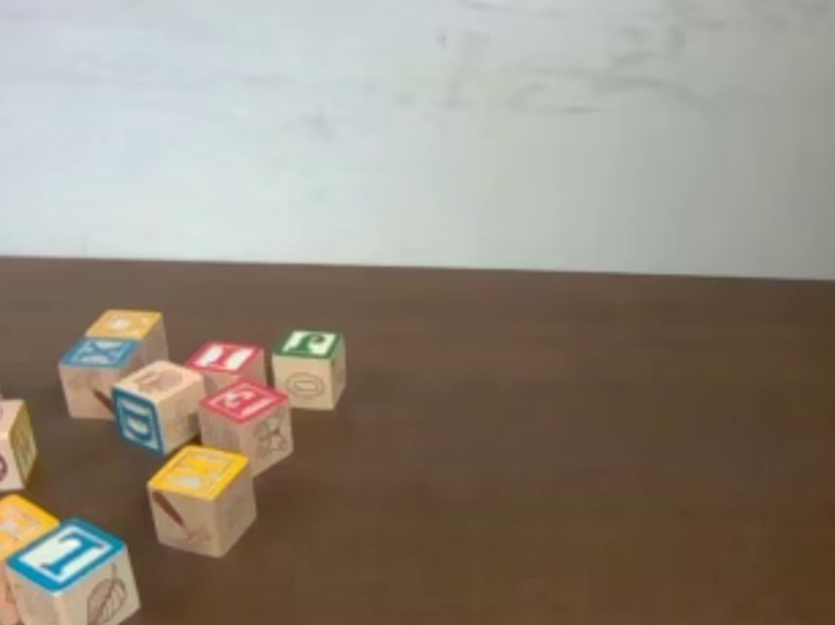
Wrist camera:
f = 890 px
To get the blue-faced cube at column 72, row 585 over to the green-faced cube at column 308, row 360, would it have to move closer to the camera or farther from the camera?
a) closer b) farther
b)

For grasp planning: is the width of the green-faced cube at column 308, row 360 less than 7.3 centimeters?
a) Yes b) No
a)

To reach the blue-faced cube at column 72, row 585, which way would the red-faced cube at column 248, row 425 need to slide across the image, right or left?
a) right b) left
b)

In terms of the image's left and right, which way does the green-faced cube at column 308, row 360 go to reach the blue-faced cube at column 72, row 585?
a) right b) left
b)

